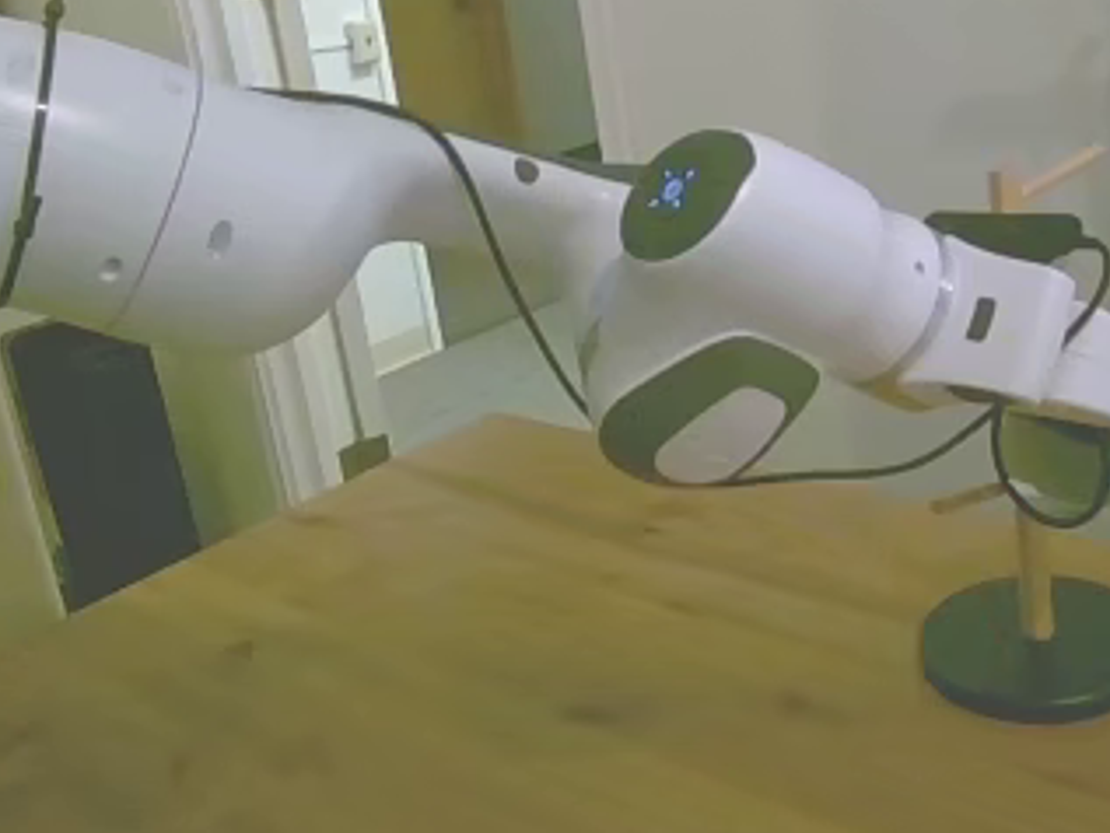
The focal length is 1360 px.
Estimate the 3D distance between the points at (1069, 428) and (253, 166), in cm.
50.5
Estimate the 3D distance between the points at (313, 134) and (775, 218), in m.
0.20
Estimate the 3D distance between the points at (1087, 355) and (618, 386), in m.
0.21
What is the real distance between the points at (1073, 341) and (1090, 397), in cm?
2.6
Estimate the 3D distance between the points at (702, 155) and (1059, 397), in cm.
19.7
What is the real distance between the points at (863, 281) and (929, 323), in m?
0.05
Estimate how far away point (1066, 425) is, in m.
0.78
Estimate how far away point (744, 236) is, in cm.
57.0
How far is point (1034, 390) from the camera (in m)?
0.61
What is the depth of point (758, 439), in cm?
57.1
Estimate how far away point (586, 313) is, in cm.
66.7
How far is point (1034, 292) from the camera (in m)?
0.62
